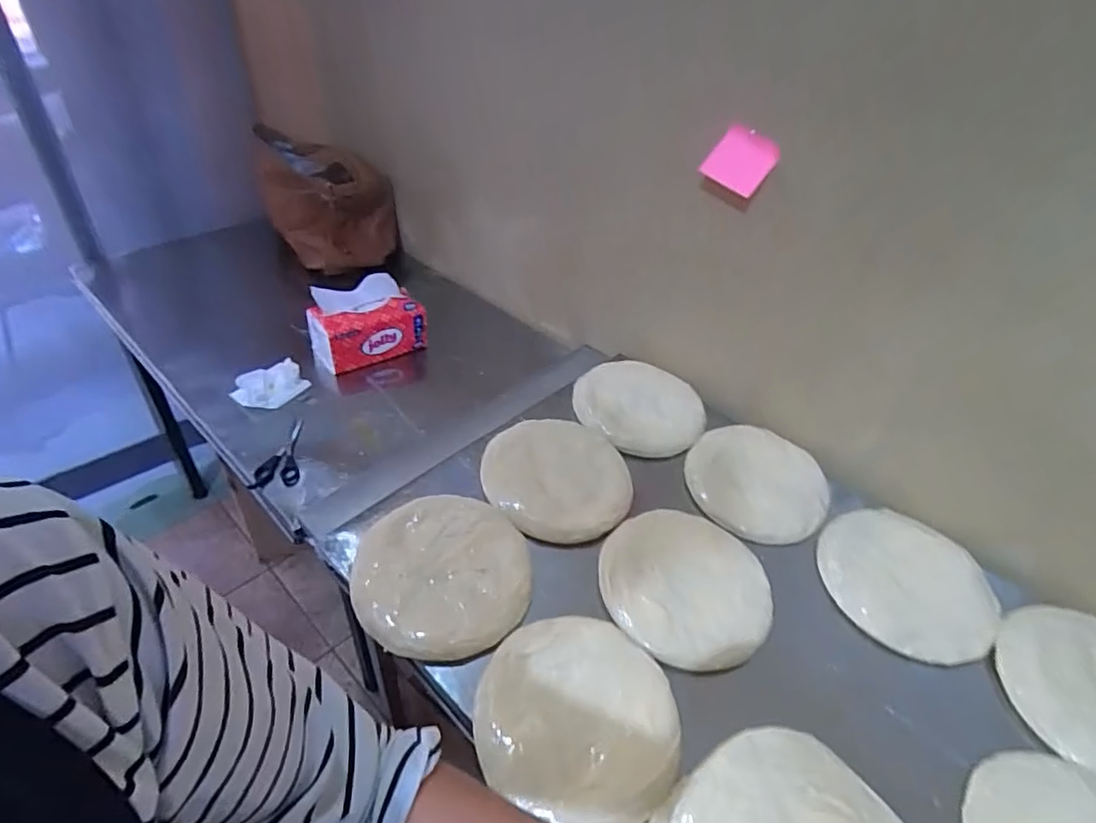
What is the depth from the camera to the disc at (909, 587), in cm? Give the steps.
Opposite edges: (818, 536), (996, 638)
True size across the line of sight ≈ 25.7 cm
Size in pixels = √((996 − 818)² + (638 − 536)²) = 205 px
Focal length ≈ 580 px
Depth = focal length × true size ÷ size in pixels = 580 × 25.7 ÷ 205 = 72.7 cm
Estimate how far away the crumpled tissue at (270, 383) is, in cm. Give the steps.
Opposite edges: (229, 396), (300, 371)
True size across the line of sight ≈ 13.0 cm
Size in pixels = √((300 − 229)² + (396 − 371)²) = 75 px
Depth = focal length × true size ÷ size in pixels = 580 × 13.0 ÷ 75 = 100.5 cm
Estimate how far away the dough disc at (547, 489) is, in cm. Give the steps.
Opposite edges: (480, 482), (632, 482)
True size across the line of sight ≈ 21.2 cm
Size in pixels = 632 − 480 = 152 px
Depth = focal length × true size ÷ size in pixels = 580 × 21.2 ÷ 152 = 80.9 cm
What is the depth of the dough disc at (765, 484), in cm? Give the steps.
Opposite edges: (686, 484), (829, 485)
True size across the line of sight ≈ 20.7 cm
Size in pixels = √((829 − 686)² + (485 − 484)²) = 143 px
Depth = focal length × true size ÷ size in pixels = 580 × 20.7 ÷ 143 = 84.0 cm
